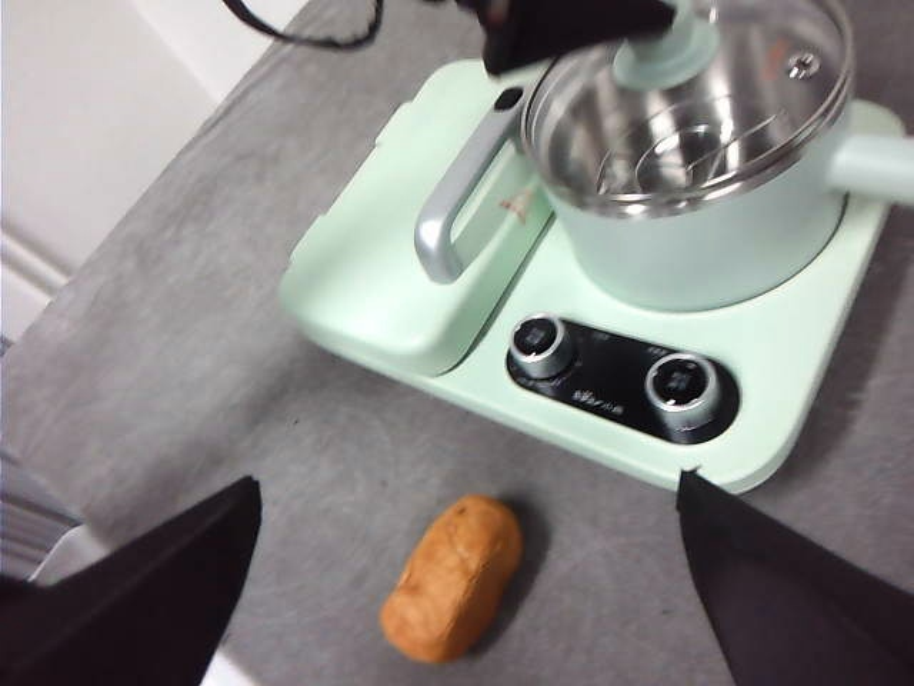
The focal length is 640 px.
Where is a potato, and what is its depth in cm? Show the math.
Position in the image: (443, 603)
Endpoints: (410, 556), (498, 603)
Size in pixels = √((498 − 410)² + (603 − 556)²) = 100 px
Physical size ≈ 5.6 cm
Distance from the camera = focal length × physical size ÷ size in pixels = 640 × 5.6 ÷ 100 = 35.8 cm
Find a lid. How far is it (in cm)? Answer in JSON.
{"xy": [659, 127], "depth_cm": 32.7}
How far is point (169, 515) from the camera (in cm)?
52.0
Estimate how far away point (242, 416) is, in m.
0.546
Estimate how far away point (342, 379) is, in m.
0.519
